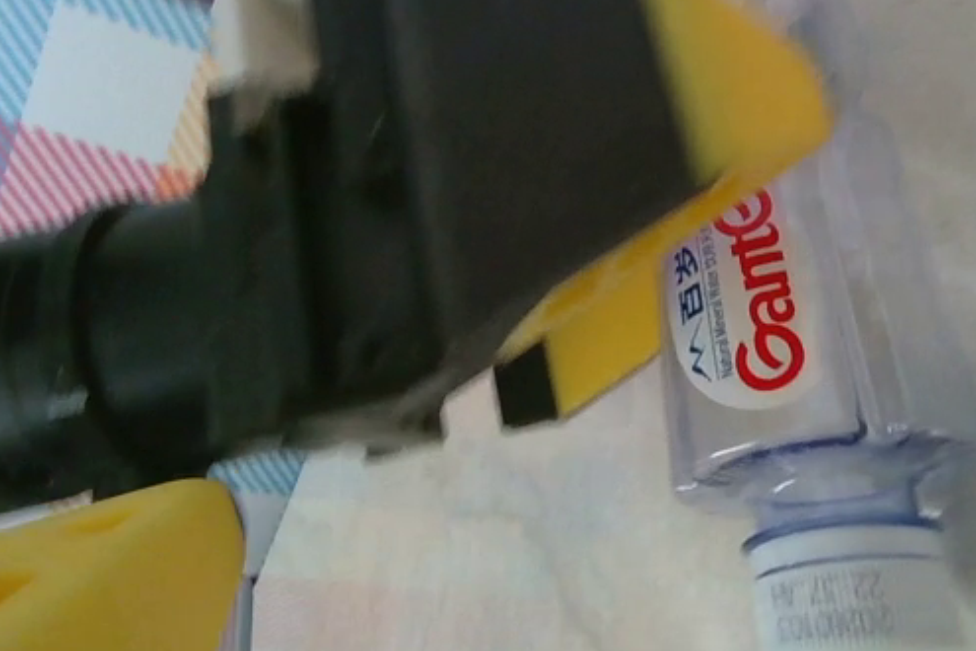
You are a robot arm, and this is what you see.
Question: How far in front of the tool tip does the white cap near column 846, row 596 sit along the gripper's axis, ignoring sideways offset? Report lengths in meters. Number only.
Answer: 0.009

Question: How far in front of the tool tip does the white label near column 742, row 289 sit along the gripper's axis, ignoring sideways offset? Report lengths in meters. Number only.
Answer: 0.047

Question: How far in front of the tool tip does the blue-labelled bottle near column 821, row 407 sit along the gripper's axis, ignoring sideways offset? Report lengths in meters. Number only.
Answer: 0.029

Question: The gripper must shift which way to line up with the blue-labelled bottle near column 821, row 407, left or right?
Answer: right

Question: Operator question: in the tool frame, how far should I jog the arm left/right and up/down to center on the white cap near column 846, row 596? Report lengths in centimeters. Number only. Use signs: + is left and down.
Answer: [-3.4, 2.6]

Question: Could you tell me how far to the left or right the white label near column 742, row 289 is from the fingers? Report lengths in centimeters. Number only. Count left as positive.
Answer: -2.2

